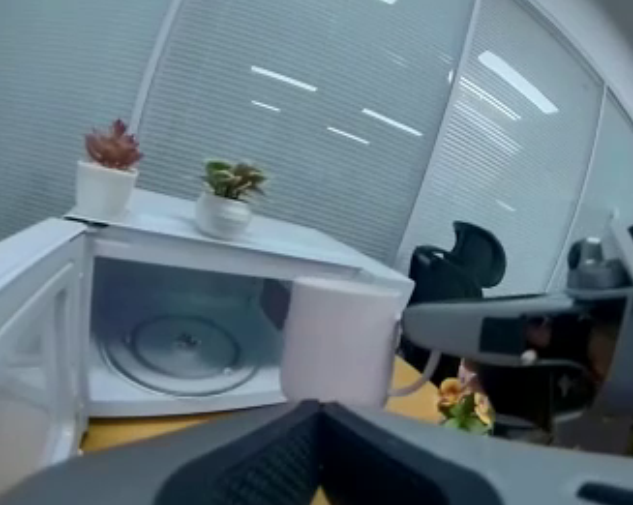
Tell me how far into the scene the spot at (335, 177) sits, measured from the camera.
Roughly 1.058 m from the viewpoint.

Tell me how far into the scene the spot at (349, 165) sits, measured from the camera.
Roughly 1.057 m from the viewpoint.

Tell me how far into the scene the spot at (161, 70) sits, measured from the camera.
Roughly 0.831 m from the viewpoint.

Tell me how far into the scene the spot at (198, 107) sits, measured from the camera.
Roughly 0.895 m from the viewpoint.

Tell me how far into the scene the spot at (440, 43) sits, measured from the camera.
Roughly 1.003 m from the viewpoint.

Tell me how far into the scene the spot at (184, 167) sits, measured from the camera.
Roughly 0.939 m from the viewpoint.

